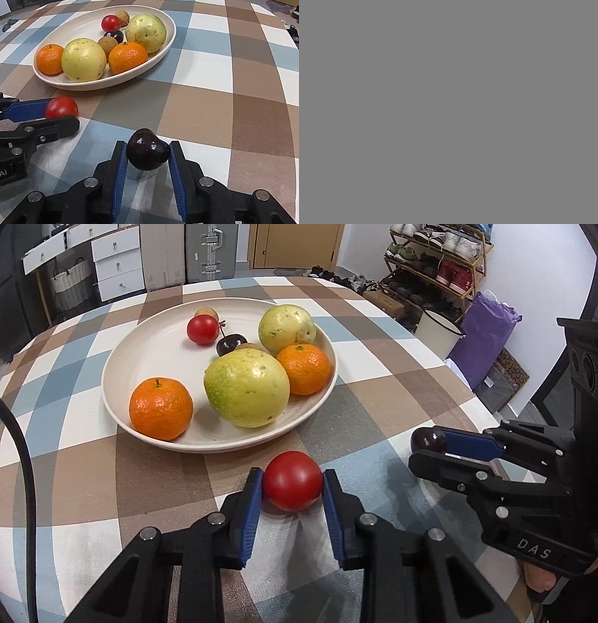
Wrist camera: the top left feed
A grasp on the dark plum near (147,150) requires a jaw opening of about 2.8cm.
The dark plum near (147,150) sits 11.9cm from the camera.
